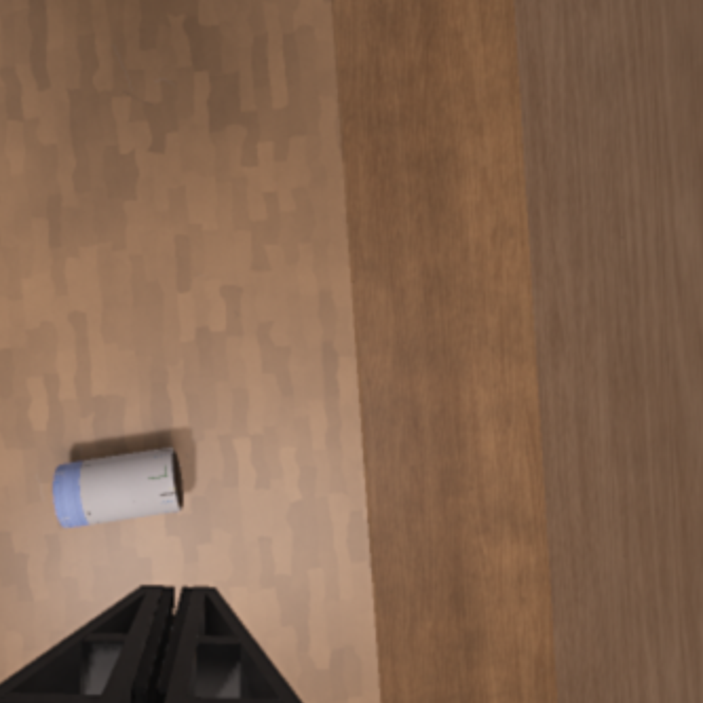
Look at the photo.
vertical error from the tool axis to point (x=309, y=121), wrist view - 155 millimeters up
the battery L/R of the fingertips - left
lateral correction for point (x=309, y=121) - right
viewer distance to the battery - 369 millimeters
